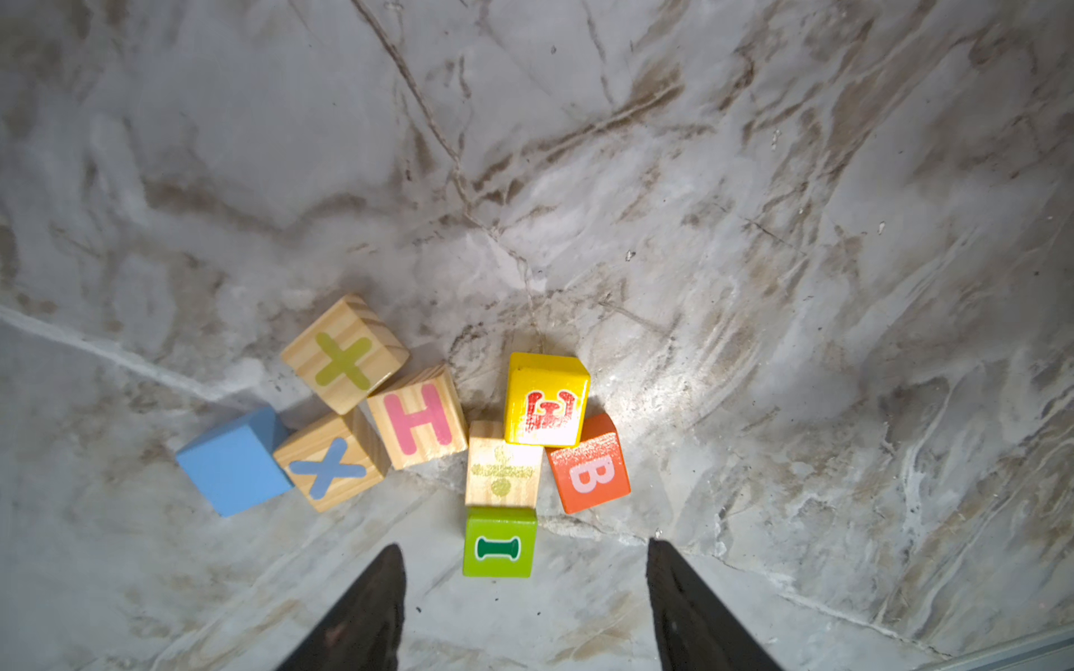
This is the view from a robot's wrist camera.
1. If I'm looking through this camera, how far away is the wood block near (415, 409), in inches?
5.4 inches
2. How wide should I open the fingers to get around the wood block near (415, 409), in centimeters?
3.1 centimeters
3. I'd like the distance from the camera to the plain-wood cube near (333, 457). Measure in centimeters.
14.0 centimeters
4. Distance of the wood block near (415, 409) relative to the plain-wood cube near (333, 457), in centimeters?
3.6 centimeters
